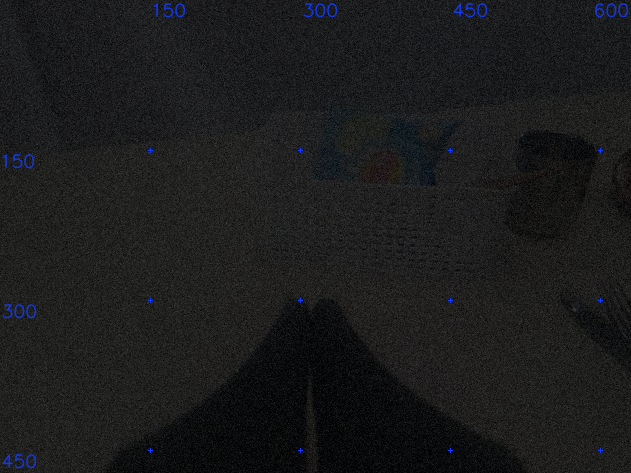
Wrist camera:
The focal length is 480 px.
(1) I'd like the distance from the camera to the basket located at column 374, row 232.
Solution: 0.394 metres
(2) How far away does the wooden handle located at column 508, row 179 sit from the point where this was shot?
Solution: 0.376 metres
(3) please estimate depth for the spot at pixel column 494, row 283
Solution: 0.405 metres
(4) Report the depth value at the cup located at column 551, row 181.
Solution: 0.412 metres
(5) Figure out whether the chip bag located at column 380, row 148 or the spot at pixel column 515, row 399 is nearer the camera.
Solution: The spot at pixel column 515, row 399
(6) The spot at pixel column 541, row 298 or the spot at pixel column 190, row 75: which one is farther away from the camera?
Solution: The spot at pixel column 190, row 75
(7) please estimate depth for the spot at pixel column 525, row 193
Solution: 0.435 metres
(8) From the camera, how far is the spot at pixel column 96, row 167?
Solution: 0.620 metres
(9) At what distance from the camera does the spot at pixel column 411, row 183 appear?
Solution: 0.427 metres
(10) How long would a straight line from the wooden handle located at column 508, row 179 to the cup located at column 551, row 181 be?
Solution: 0.063 metres
